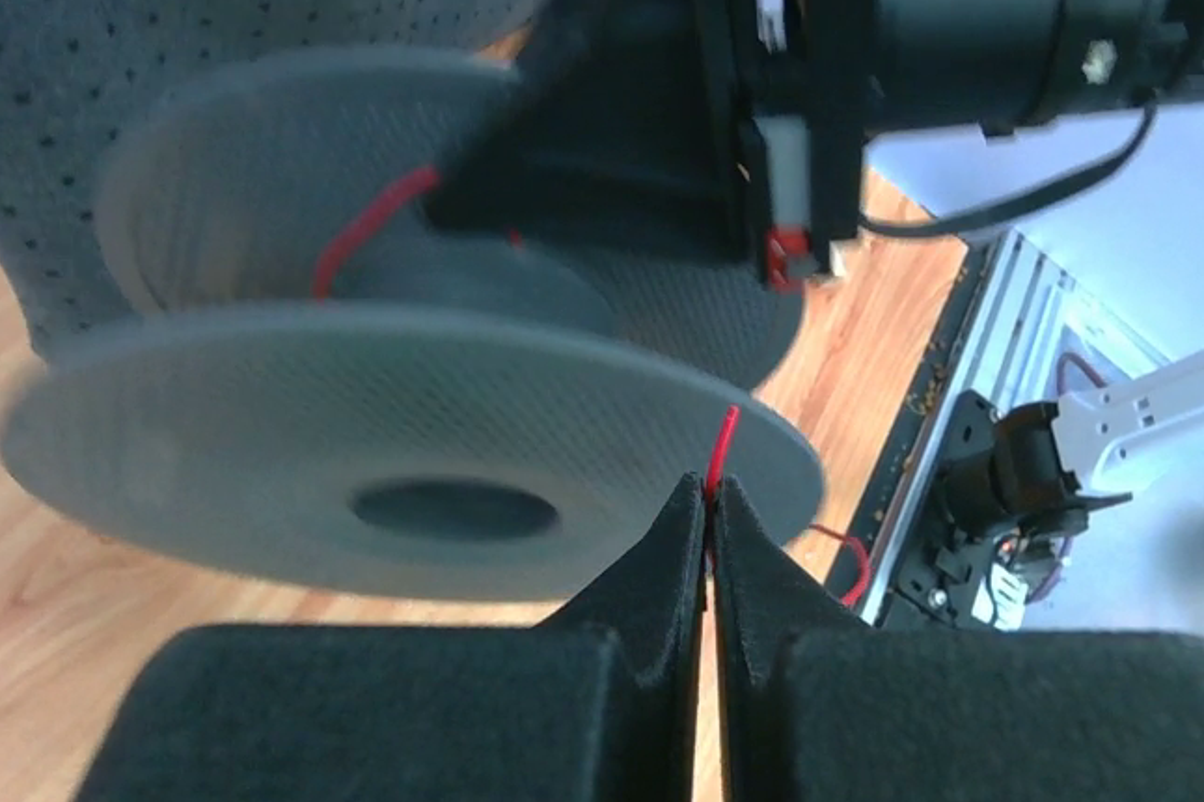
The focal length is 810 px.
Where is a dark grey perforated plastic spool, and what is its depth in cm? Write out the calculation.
Location: (205, 431)
Edges: (8, 413), (821, 492)
Size in pixels = √((821 − 8)² + (492 − 413)²) = 817 px
True size ≈ 16.9 cm
Depth = focal length × true size ÷ size in pixels = 810 × 16.9 ÷ 817 = 16.8 cm
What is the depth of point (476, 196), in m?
0.186
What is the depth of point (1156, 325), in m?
0.821
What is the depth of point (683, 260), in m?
0.191
